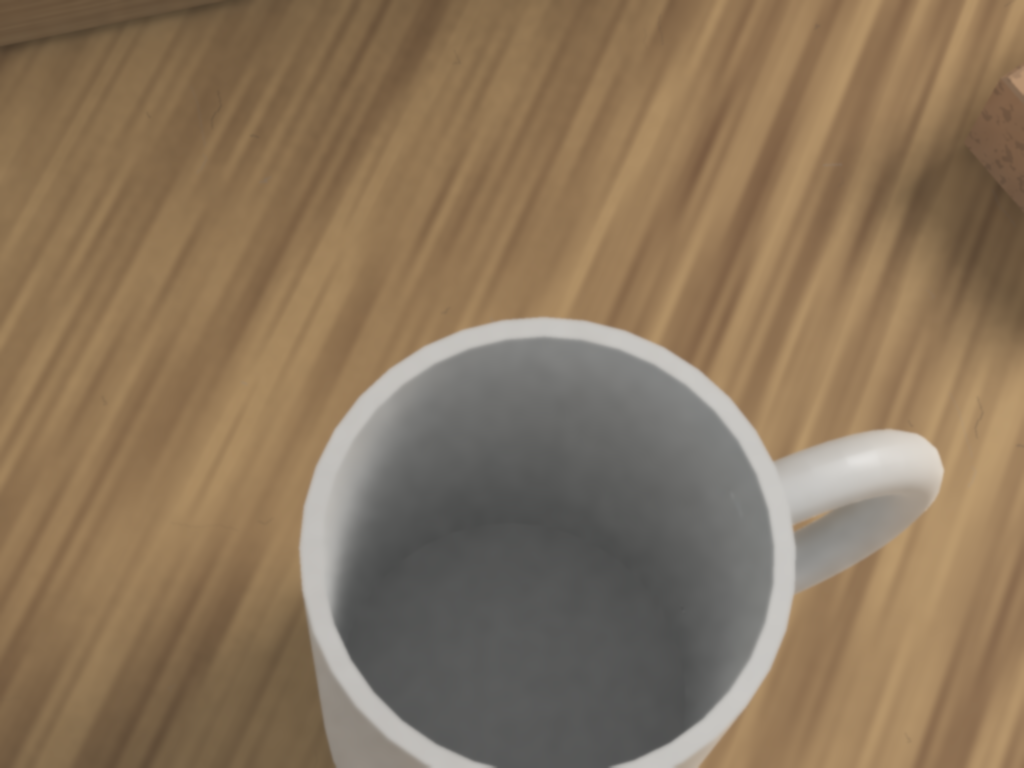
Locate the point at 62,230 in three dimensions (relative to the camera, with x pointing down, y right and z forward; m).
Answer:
(-0.030, -0.088, 0.406)

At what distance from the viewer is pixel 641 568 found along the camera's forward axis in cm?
37.7

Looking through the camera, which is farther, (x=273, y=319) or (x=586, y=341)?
(x=273, y=319)

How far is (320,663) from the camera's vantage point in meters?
0.29

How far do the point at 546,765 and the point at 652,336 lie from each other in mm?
88

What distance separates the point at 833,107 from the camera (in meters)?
0.42

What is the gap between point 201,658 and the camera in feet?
1.24

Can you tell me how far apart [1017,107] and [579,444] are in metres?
0.12

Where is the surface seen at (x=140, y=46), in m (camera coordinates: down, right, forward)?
(-0.069, -0.076, 0.421)

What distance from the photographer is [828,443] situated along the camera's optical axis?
12.20 inches

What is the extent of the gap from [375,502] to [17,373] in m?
0.10

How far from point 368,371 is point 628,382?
0.10 m

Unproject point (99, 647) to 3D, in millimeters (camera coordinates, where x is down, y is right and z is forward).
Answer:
(48, -75, 378)

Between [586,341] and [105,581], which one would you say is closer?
[586,341]

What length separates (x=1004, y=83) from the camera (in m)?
0.40

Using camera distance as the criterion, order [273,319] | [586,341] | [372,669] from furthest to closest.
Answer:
[273,319] > [372,669] > [586,341]

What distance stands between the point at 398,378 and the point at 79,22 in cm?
15.8

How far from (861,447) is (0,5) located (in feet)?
0.65

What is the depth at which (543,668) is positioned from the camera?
0.38 metres

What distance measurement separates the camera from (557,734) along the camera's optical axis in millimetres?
373

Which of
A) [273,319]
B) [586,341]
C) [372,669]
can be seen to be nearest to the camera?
[586,341]

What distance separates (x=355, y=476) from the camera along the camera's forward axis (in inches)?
12.08

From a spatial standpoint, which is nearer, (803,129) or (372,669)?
(372,669)
